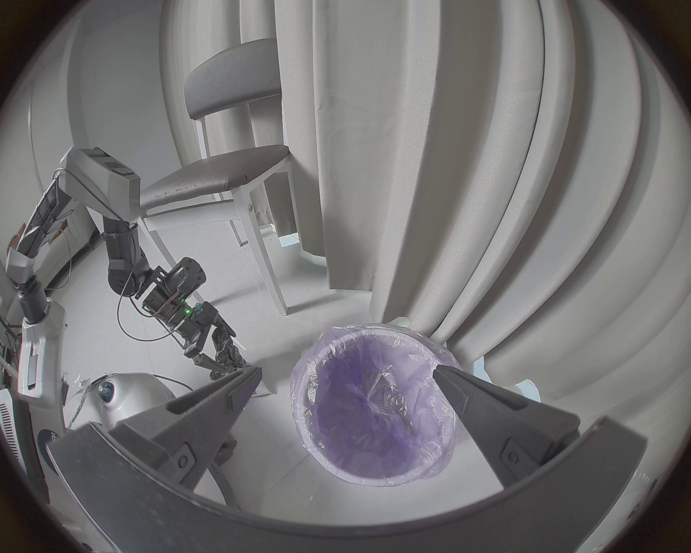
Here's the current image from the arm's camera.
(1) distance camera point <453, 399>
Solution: Looks like 7.2 centimetres.
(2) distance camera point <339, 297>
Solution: Looks like 64.2 centimetres.
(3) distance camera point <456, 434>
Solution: Looks like 18.7 centimetres.
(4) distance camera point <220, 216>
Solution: Looks like 32.8 centimetres.
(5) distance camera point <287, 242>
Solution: Looks like 86.8 centimetres.
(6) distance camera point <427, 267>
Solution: Looks like 39.2 centimetres.
